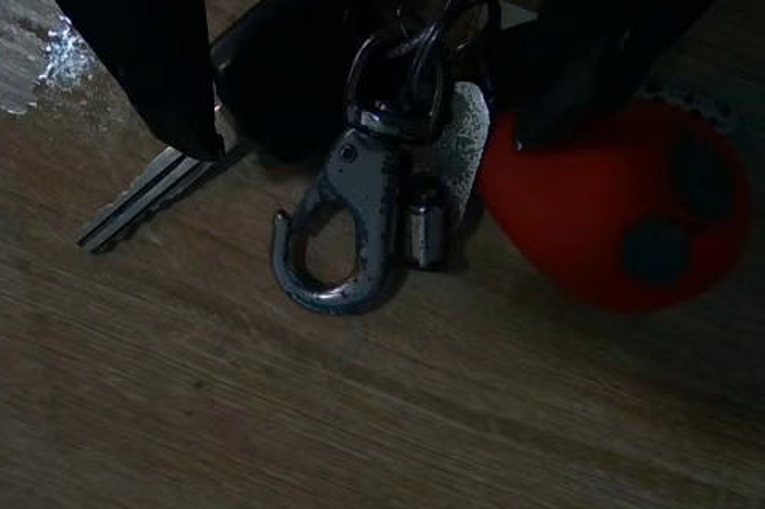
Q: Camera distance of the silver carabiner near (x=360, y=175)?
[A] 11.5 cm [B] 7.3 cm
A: [A] 11.5 cm
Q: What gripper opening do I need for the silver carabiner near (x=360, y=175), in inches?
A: 0.9 in.
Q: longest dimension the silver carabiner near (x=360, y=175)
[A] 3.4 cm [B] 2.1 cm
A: [A] 3.4 cm
